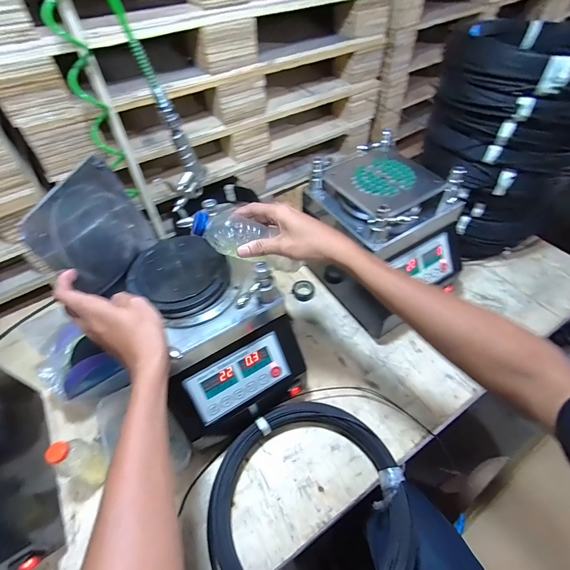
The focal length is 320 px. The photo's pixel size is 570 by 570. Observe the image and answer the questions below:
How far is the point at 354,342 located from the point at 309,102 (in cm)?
76.4

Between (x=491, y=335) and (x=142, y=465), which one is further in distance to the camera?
(x=491, y=335)

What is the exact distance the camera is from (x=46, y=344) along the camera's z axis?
0.61 metres

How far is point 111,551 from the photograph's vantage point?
22.6cm

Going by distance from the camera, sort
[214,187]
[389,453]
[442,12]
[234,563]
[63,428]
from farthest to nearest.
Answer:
[442,12] > [214,187] > [63,428] > [389,453] > [234,563]

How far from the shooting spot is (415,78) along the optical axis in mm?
1143

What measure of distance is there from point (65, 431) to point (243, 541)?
384 mm

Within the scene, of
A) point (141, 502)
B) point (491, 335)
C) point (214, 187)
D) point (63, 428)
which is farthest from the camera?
point (214, 187)

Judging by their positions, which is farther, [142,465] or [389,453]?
[389,453]

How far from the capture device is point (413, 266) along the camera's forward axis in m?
0.61

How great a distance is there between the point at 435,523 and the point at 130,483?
541mm

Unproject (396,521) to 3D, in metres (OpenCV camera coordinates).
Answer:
(0.164, 0.347, 0.472)

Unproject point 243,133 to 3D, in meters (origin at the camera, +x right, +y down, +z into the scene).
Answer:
(-0.122, -0.444, 0.944)

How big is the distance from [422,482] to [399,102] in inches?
54.80

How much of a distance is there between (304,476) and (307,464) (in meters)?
0.02

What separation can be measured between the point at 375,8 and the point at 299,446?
3.814ft

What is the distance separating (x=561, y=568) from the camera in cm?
54.4

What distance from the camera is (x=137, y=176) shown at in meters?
0.78

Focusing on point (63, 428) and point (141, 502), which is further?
point (63, 428)

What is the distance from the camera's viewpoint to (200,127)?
922 mm

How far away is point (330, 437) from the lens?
57.8cm

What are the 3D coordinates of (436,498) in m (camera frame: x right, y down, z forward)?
(0.545, 0.767, 1.159)

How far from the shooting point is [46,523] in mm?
510
